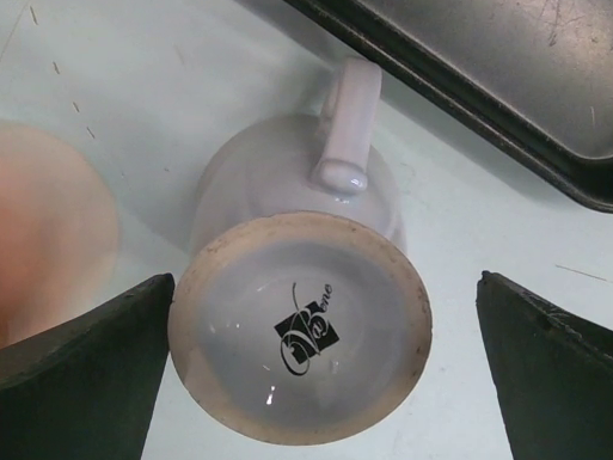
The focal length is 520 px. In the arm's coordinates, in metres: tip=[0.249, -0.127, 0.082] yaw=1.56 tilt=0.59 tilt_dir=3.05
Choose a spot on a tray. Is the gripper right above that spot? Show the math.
Tray: pixel (604, 44)
Where the gripper would land: (325, 285)
Offset right in the picture: about 0.114 m
Offset up in the picture: about 0.068 m
Picture right, in the arm's axes = (cos(yaw), sin(yaw)) = (cos(1.56), sin(1.56)) = (0.011, 1.000)
Picture up, in the arm's axes = (-sin(yaw), cos(yaw)) = (-1.000, 0.011)
Move = offset right * picture right + offset up * picture up = 0.114 * (0.011, 1.000) + 0.068 * (-1.000, 0.011) = (-0.067, 0.115) m
New position = tip + move = (0.249, -0.127) + (-0.067, 0.115) = (0.182, -0.012) m
Length of the move = sqrt((-0.067)^2 + 0.115^2) = 0.133 m
Lined up (within 0.02 m)? 0.133 >= 0.02, so no
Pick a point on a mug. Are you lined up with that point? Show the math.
Mug: pixel (300, 319)
Where the gripper would land: (325, 285)
Offset right in the picture: about -0.007 m
Offset up in the picture: about -0.003 m
Picture right, in the arm's axes = (cos(yaw), sin(yaw)) = (cos(1.56), sin(1.56)) = (0.011, 1.000)
Picture up, in the arm's axes = (-sin(yaw), cos(yaw)) = (-1.000, 0.011)
Move = offset right * picture right + offset up * picture up = -0.007 * (0.011, 1.000) + (-0.003) * (-1.000, 0.011) = (0.003, -0.007) m
New position = tip + move = (0.249, -0.127) + (0.003, -0.007) = (0.252, -0.134) m
Length of the move = sqrt(0.003^2 + (-0.007)^2) = 0.008 m
Lined up (within 0.02 m)? 0.008 < 0.02, so yes
